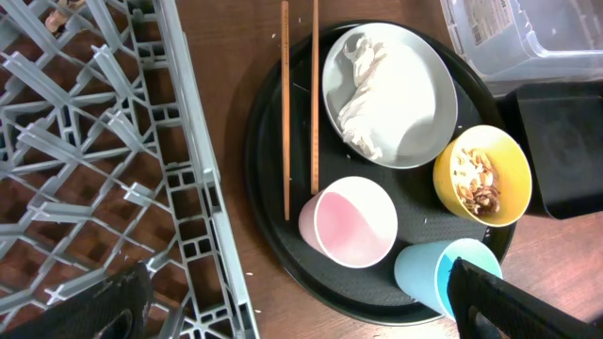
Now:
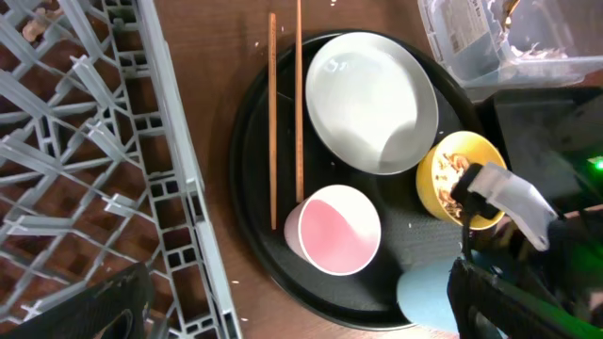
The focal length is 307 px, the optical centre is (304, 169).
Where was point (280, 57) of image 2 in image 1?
[295, 49]
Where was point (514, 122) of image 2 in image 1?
[537, 118]
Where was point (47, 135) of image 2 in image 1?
[68, 124]
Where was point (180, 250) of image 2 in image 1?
[195, 241]
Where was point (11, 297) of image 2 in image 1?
[34, 281]
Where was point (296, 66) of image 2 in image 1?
[312, 56]
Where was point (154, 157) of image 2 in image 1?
[171, 148]
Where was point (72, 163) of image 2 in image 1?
[91, 152]
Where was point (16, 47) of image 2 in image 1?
[39, 37]
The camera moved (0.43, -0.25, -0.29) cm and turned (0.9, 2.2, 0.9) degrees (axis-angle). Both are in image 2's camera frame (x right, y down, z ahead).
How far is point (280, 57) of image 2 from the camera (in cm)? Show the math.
Match in image 1: (295, 49)
Lens distortion: small
Corrected for the turn = (295, 49) rotated by (-0.9, -2.2, -0.9) degrees = (281, 55)
Parallax in y = 55 − 57 = -2 px, too small to triangulate
Depth ≈ 35.7 cm
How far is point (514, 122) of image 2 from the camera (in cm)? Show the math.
Match in image 1: (537, 118)
Lens distortion: small
Corrected for the turn = (537, 118) rotated by (-0.9, -2.2, -0.9) degrees = (518, 121)
Parallax in x = 518 − 514 = 4 px, too small to triangulate
Depth ≈ 47.5 cm
